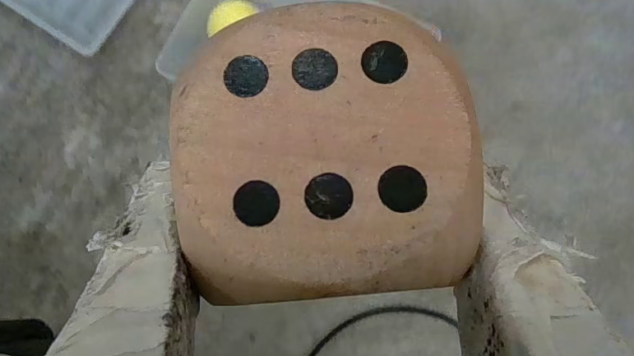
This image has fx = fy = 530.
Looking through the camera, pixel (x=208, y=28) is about 62.2 cm away.
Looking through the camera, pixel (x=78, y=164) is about 62.7 cm away.
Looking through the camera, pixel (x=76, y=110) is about 63.8 cm away.
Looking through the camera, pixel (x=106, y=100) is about 64.0 cm away.
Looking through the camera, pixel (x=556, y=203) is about 62.0 cm away.
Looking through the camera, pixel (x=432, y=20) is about 65.6 cm away.
